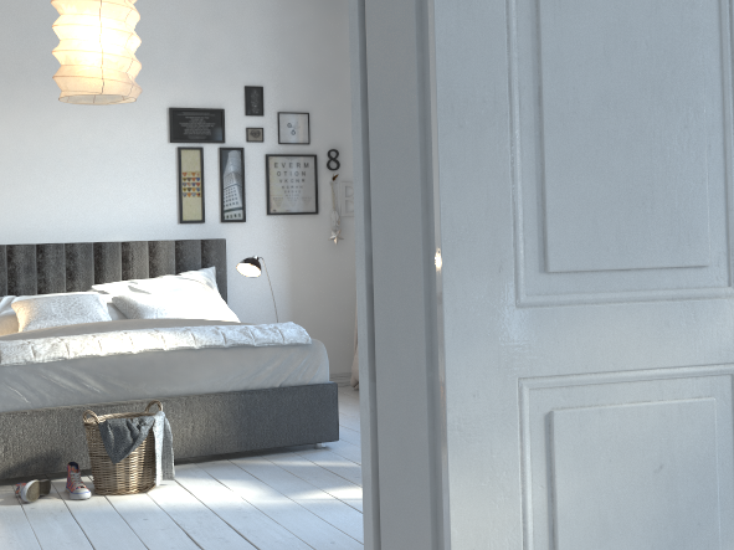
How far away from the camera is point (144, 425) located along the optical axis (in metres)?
4.56

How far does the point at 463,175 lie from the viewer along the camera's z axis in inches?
69.1

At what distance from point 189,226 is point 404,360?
18.3 feet

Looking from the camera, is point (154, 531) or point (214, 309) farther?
point (214, 309)

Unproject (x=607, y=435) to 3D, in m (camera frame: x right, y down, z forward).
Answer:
(0.40, 0.27, 1.82)

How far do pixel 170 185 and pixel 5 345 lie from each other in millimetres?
2521

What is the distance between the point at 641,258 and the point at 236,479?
325 centimetres

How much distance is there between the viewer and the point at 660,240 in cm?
184

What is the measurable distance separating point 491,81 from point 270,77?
5923 millimetres

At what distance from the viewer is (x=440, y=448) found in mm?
1821

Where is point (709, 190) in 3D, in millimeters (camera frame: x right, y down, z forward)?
(592, -145, 1865)

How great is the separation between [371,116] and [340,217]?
5751mm

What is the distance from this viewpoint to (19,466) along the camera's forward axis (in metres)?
4.85

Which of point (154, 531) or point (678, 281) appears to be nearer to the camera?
point (678, 281)

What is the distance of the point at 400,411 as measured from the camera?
6.32ft

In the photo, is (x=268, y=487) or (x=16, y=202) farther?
(x=16, y=202)

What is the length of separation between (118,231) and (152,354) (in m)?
2.26

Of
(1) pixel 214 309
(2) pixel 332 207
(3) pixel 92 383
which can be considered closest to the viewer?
(3) pixel 92 383

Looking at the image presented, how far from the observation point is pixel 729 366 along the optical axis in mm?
1873

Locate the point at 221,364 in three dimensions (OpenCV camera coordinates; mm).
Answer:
(-667, 410, 5160)

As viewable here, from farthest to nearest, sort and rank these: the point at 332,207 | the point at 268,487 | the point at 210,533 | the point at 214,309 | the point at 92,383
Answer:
1. the point at 332,207
2. the point at 214,309
3. the point at 92,383
4. the point at 268,487
5. the point at 210,533

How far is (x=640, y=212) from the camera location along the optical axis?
5.99ft

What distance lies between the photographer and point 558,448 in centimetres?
180
